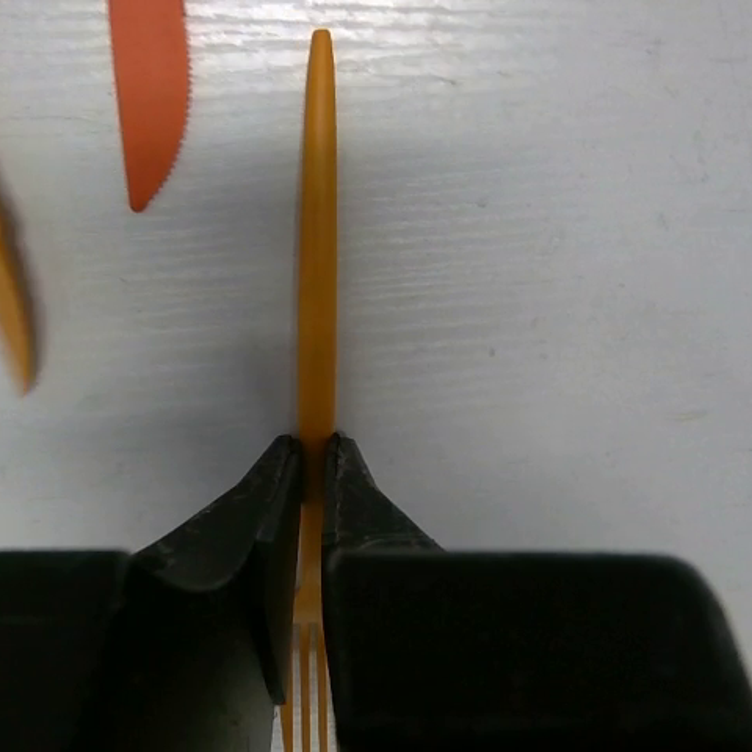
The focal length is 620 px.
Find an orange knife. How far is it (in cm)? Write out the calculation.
Position in the image: (146, 27)
Edge pixels: (118, 106), (188, 99)
Apparent size = sqrt((188 - 118)^2 + (106 - 99)^2) = 70 px
Actual size: about 1.3 cm
Distance = focal length * actual size / apparent size = 620 * 1.3 / 70 = 11.5 cm
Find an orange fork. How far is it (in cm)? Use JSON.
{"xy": [315, 278], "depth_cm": 13.3}
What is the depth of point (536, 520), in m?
0.17
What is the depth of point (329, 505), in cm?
10.0
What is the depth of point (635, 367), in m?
0.15
